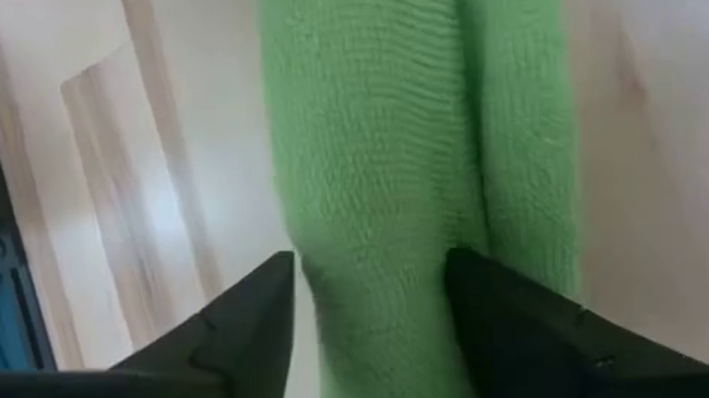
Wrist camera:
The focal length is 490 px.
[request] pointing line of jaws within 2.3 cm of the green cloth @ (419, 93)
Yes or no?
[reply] No.
